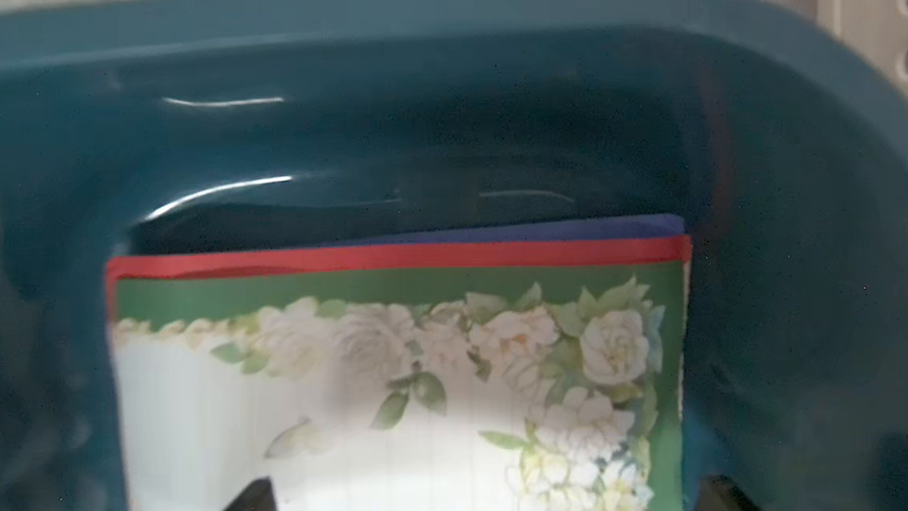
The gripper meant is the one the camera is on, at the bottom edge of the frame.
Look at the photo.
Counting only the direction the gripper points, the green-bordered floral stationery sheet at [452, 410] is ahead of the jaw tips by 0.8 in.
